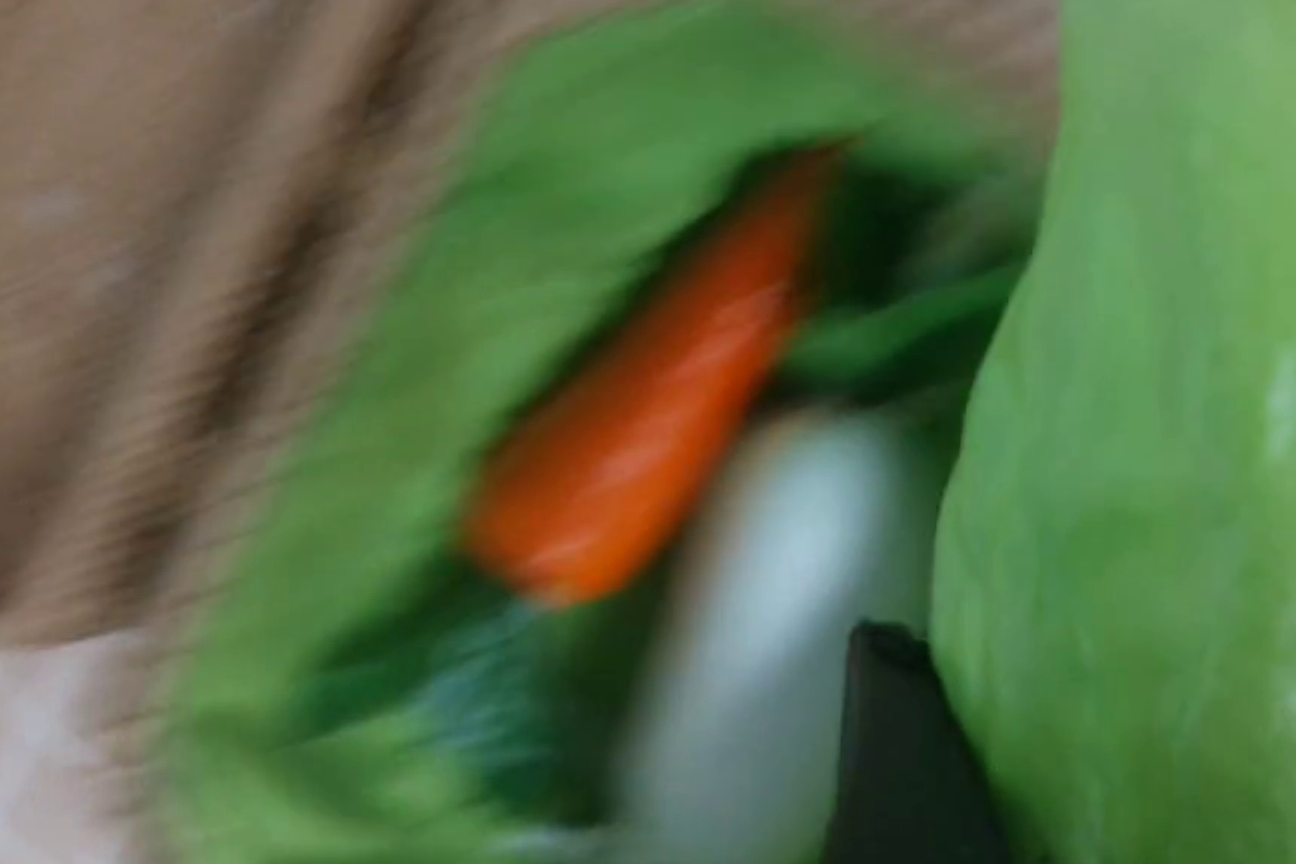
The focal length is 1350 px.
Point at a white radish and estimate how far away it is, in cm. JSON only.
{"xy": [761, 644], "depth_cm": 29.4}
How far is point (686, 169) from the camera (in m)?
0.270
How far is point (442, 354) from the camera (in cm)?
25.5
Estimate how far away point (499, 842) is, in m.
0.330
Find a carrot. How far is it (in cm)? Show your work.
Location: (658, 418)
Edge pixels: (624, 325), (738, 438)
Span in the image = sqrt((738 - 624)^2 + (438 - 325)^2) = 161 px
True span: about 3.6 cm
Distance from the camera = focal length * true span / span in the image = 1350 * 3.6 / 161 = 30.2 cm
